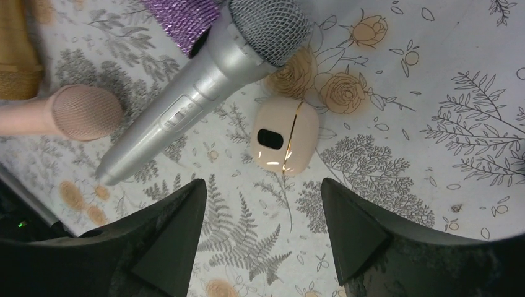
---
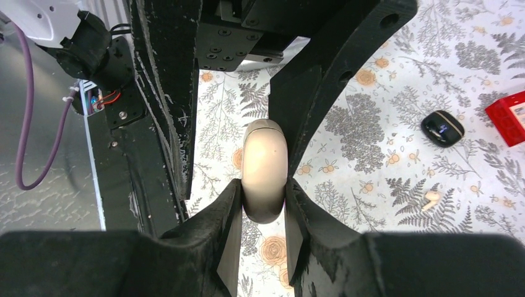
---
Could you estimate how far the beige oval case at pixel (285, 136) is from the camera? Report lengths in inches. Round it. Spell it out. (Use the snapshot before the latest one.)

Seven inches.

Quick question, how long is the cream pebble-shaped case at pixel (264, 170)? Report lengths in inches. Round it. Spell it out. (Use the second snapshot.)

Two inches.

